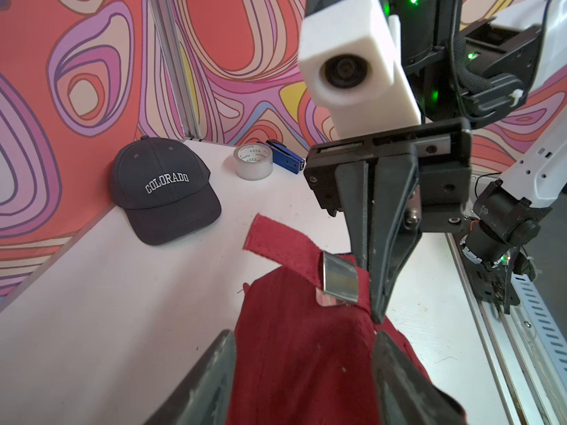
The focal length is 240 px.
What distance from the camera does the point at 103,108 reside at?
523 mm

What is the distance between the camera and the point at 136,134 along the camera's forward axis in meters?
0.615

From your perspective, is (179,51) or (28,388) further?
(179,51)

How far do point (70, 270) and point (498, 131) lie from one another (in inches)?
38.10

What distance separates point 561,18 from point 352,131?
21.2 cm

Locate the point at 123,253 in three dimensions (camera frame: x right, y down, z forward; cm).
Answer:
(-28.4, 6.9, 45.2)

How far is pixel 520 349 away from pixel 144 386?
523mm

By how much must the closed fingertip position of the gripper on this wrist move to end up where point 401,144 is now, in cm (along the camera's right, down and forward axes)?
(6.2, -8.7, 3.9)

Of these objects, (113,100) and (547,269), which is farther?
(113,100)

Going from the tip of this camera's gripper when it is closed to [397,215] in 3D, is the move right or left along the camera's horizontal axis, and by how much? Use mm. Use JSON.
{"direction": "right", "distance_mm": 52}

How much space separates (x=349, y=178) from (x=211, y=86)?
0.693m

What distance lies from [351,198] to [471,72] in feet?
0.511

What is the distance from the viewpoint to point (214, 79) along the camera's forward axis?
2.252 feet

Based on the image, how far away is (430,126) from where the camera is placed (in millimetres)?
131

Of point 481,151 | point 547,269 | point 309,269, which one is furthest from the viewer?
point 481,151

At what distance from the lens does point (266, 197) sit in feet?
1.840

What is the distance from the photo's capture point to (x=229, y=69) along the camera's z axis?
2.159 ft

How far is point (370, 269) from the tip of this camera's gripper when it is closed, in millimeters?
47

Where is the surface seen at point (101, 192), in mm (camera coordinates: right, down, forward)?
(-390, -40, 547)

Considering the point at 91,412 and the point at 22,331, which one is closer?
the point at 91,412

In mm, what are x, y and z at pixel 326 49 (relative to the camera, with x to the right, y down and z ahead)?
(16, -56, 86)

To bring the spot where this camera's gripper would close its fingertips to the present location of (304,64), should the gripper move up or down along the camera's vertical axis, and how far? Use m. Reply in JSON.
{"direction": "up", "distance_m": 0.102}

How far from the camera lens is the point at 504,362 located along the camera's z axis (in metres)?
0.318

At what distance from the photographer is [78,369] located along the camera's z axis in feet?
1.073

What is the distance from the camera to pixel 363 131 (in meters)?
0.151

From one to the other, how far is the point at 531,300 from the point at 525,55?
401 mm

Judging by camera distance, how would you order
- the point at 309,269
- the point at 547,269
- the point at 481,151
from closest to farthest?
the point at 309,269, the point at 547,269, the point at 481,151
